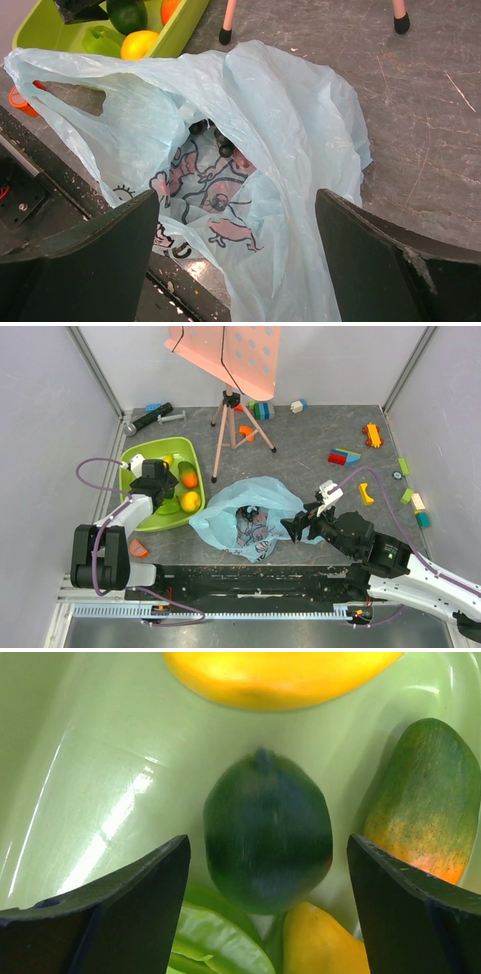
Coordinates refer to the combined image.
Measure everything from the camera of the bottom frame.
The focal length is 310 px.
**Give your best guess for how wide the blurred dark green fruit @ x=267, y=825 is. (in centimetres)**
6.3 cm

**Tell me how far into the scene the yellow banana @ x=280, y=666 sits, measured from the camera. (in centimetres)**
15.7 cm

